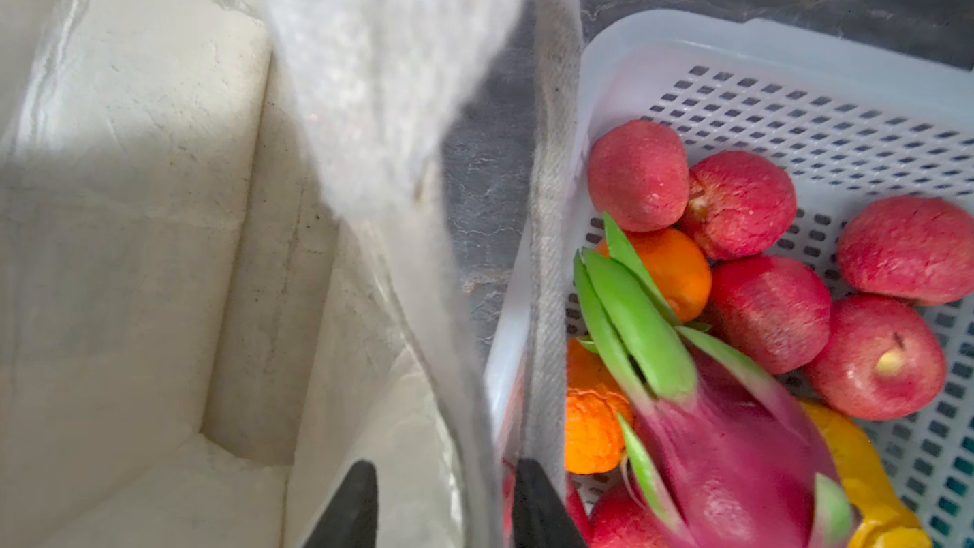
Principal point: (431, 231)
Locate the red apple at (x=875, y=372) relative to the gripper fingertips. Express the answer as x, y, z in cm on the camera axes x right, y up, z forward. -> (22.3, -2.0, 14.1)
